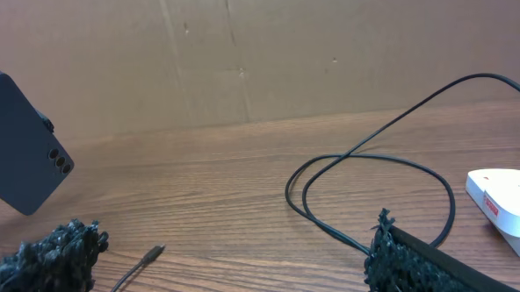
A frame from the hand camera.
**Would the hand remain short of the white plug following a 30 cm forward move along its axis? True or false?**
false

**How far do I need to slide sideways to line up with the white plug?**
27.6 cm to the right

